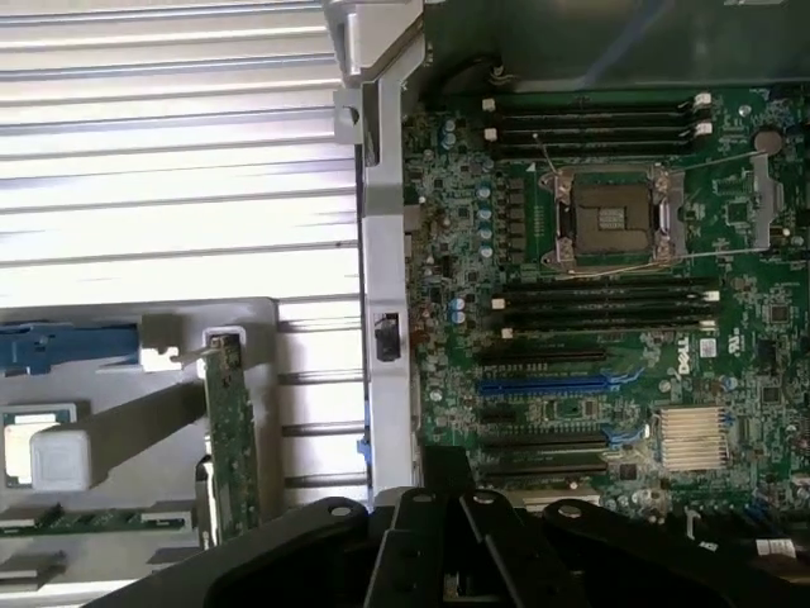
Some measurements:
**Question:** How broad is the CPU socket at pixel column 614, row 221?
A: 0.049 m B: 0.082 m
**Answer:** B

**Question:** Tell me the distance from the viewpoint to the CPU socket at pixel column 614, row 221.
A: 0.044 m B: 0.175 m C: 0.350 m D: 0.088 m
**Answer:** C

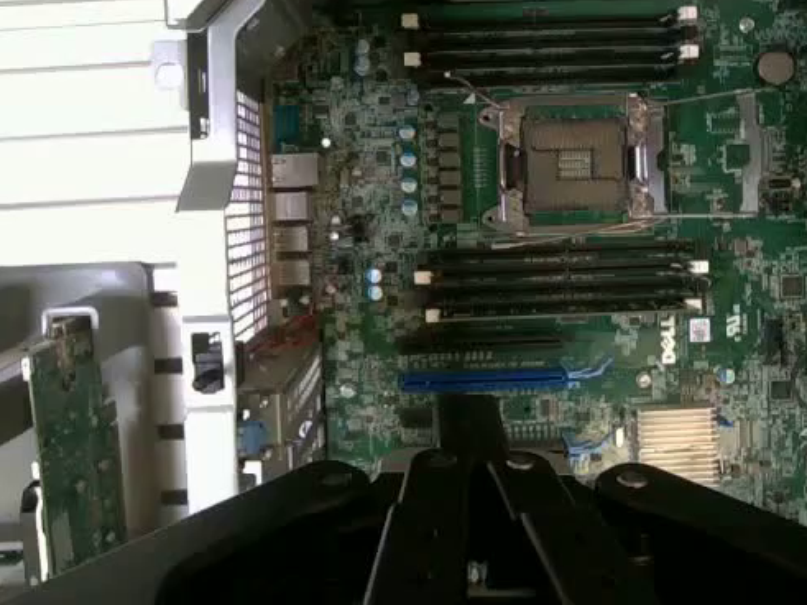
**Question:** Tell me the distance from the viewpoint to the CPU socket.
A: 0.246 m B: 0.510 m C: 0.354 m
**Answer:** C

